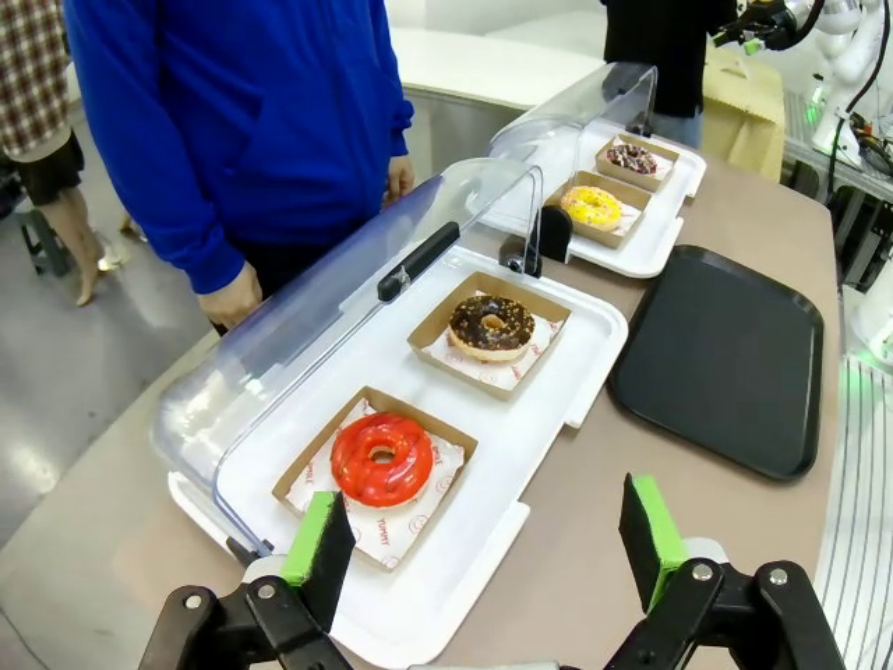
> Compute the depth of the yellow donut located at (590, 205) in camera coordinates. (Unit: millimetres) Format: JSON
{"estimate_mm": 713}
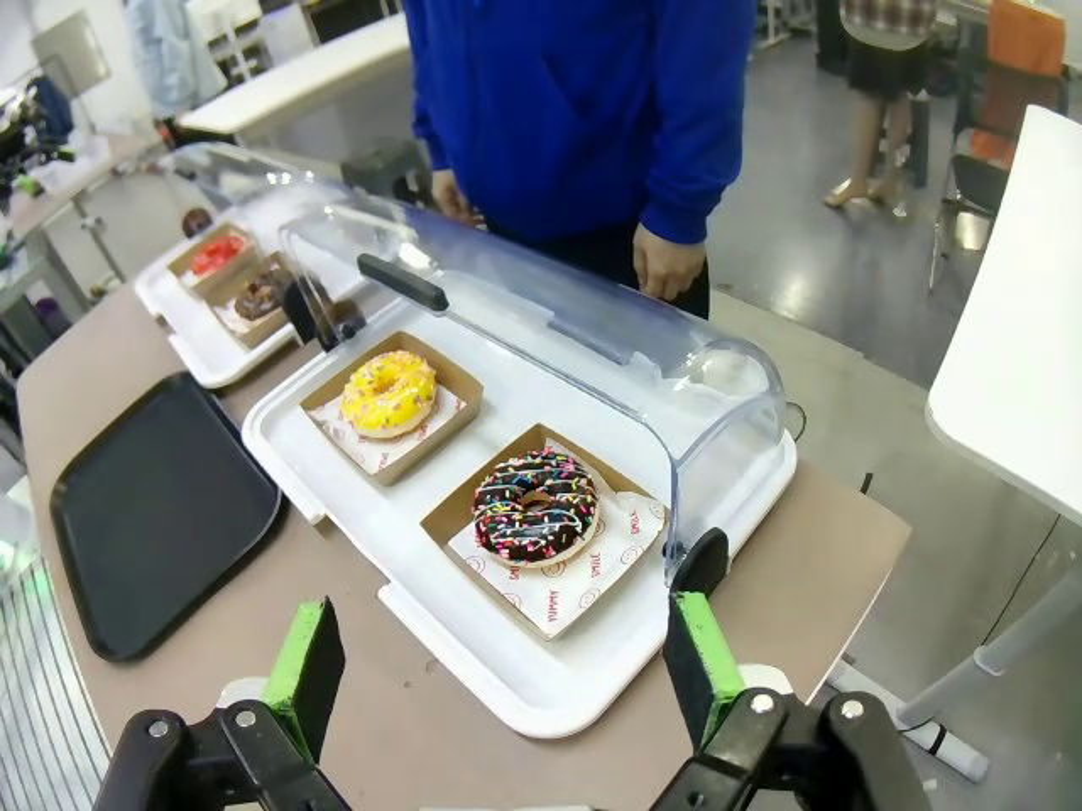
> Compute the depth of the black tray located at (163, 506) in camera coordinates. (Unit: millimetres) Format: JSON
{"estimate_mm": 555}
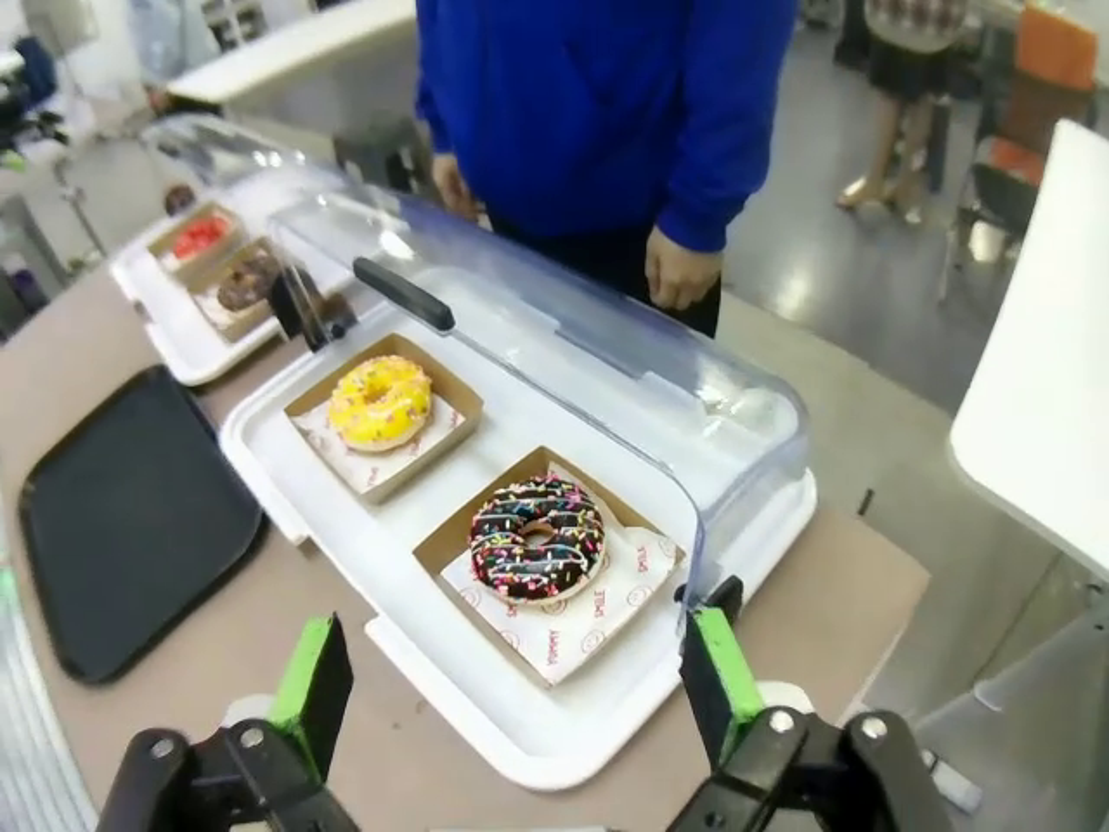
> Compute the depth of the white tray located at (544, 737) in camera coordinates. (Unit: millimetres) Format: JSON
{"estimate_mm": 360}
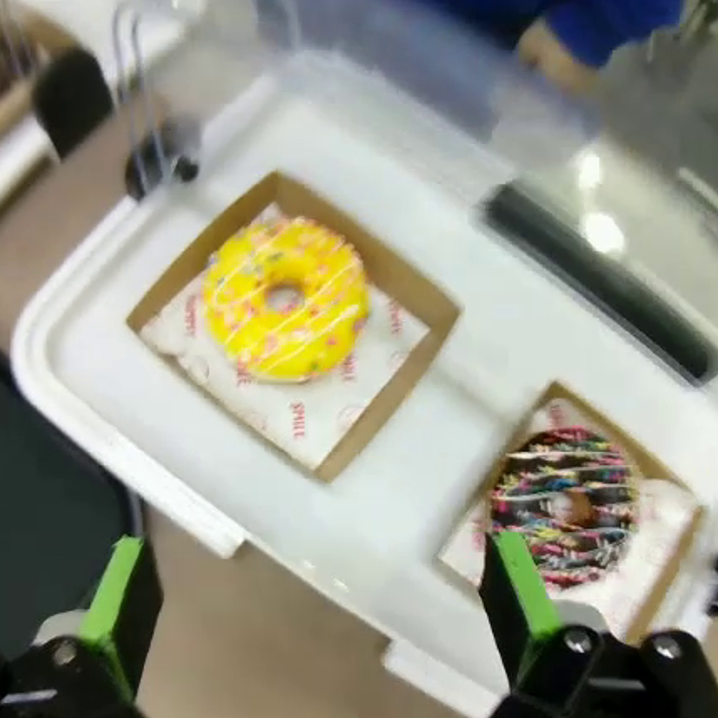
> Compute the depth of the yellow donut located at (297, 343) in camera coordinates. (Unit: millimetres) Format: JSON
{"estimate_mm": 319}
